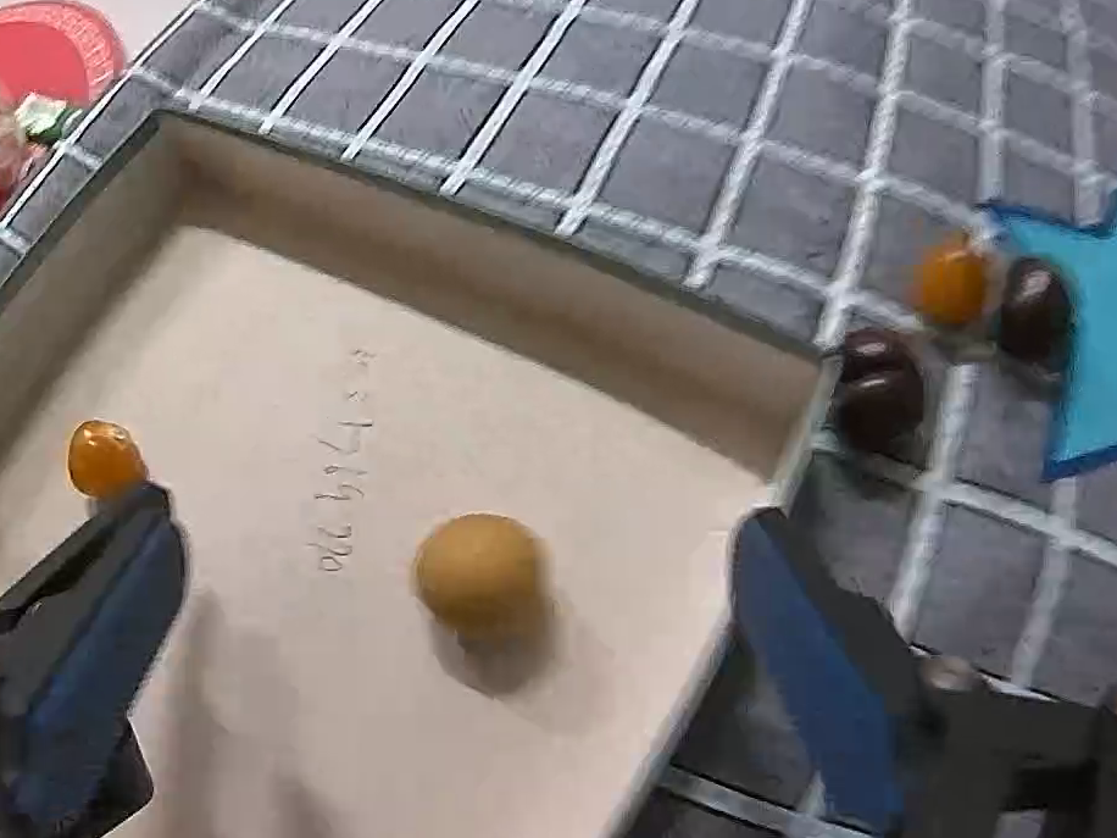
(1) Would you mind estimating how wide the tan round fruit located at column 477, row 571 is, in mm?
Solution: 25
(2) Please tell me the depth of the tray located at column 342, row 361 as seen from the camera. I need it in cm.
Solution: 19.6
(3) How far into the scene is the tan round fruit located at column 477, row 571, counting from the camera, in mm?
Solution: 140
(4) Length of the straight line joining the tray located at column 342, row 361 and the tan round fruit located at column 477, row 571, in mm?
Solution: 76
